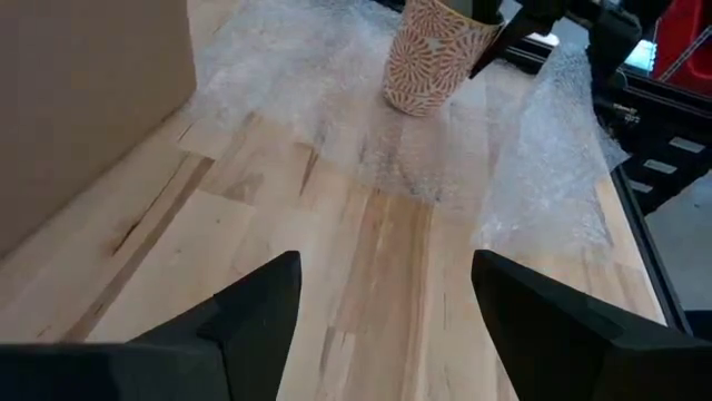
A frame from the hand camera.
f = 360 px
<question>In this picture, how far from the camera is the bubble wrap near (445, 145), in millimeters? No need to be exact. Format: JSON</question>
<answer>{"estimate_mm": 352}</answer>
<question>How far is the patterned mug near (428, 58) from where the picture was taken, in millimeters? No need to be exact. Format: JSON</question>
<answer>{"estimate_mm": 317}</answer>
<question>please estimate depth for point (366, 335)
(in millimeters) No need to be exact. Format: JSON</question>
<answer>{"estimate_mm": 216}</answer>
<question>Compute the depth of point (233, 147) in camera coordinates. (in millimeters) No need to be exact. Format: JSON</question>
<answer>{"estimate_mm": 286}</answer>
